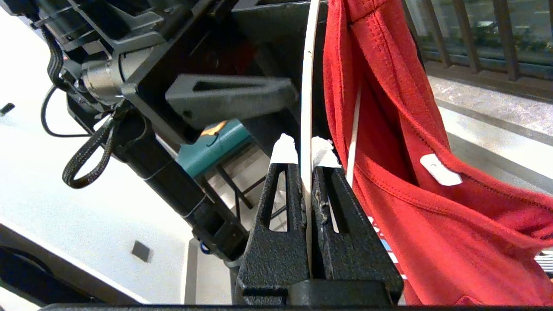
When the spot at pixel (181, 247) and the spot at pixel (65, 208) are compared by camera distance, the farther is the spot at pixel (181, 247).
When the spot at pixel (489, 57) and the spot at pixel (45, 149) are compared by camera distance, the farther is the spot at pixel (45, 149).
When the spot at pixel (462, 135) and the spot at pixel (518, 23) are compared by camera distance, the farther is the spot at pixel (462, 135).
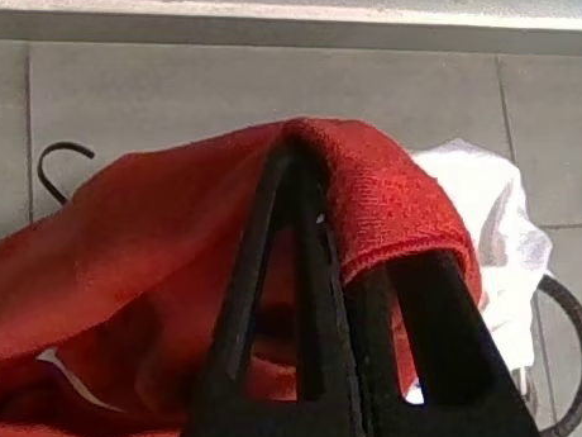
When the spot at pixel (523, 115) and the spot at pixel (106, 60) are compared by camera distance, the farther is the spot at pixel (523, 115).
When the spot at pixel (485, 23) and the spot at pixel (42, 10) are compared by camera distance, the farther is the spot at pixel (485, 23).
